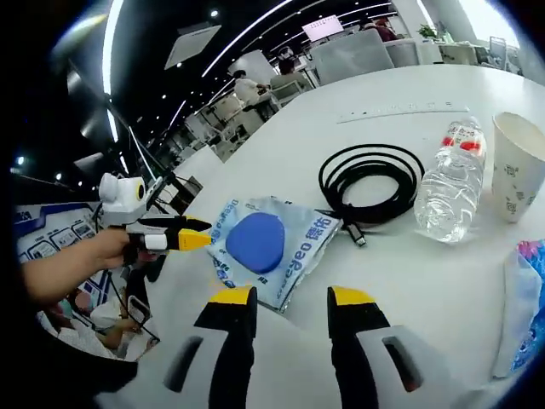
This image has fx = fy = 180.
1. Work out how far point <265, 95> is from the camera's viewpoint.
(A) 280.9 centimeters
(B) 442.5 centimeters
A
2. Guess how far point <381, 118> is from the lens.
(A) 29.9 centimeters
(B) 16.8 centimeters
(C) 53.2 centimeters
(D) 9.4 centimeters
A
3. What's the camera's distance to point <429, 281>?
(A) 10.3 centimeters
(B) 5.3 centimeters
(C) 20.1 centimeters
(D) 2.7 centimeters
A
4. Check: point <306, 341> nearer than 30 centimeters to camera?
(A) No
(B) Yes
B
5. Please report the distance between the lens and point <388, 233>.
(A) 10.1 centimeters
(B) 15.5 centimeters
B
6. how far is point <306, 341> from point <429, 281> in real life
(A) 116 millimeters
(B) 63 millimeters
A
